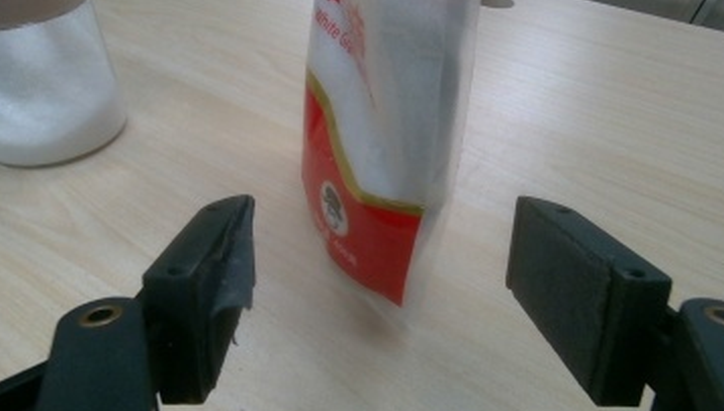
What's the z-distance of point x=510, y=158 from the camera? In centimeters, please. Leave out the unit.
26.2
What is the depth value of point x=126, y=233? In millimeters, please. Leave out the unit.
202
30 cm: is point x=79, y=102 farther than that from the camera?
No.
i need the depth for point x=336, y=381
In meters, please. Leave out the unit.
0.160
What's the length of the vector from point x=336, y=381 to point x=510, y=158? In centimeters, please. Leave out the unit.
16.7
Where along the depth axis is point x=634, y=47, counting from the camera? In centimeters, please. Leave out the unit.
38.4
